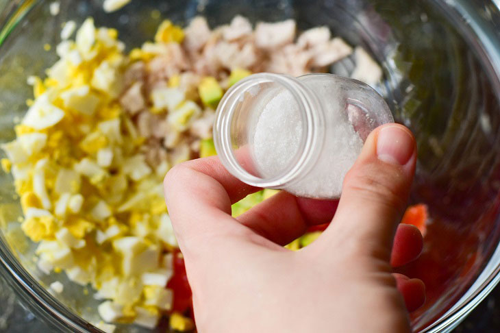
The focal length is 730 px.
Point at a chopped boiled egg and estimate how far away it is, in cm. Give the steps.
Position in the image: (42, 114)
Opposite edges: (21, 122), (58, 107)
Apparent size = √((58 − 21)² + (122 − 107)²) = 40 px
Physical size ≈ 2.1 cm
Depth = focal length × physical size / apparent size = 730 × 2.1 / 40 = 38.3 cm
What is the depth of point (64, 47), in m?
0.40
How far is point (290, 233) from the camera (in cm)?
32.5
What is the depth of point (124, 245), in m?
0.38
